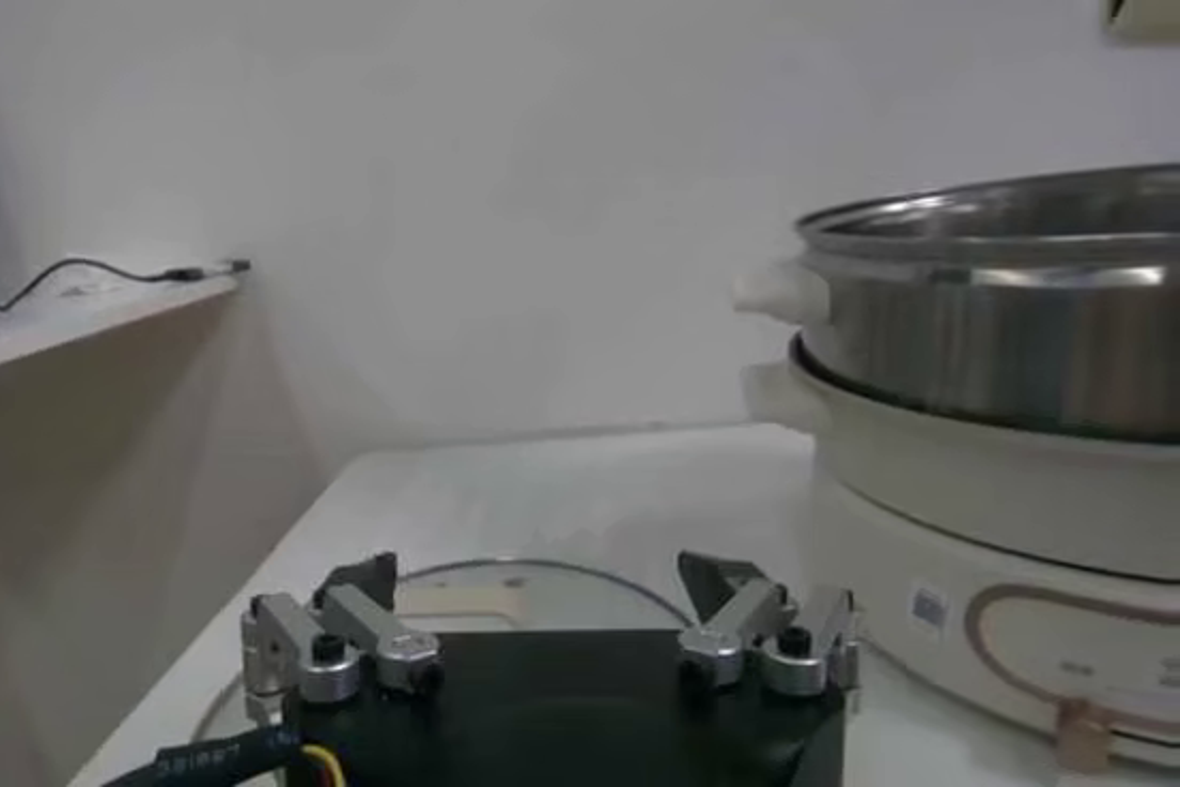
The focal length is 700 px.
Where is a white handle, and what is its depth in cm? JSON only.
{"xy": [779, 291], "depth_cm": 34.9}
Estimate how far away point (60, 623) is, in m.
0.889
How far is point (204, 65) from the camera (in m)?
0.663
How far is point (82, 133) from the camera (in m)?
0.699
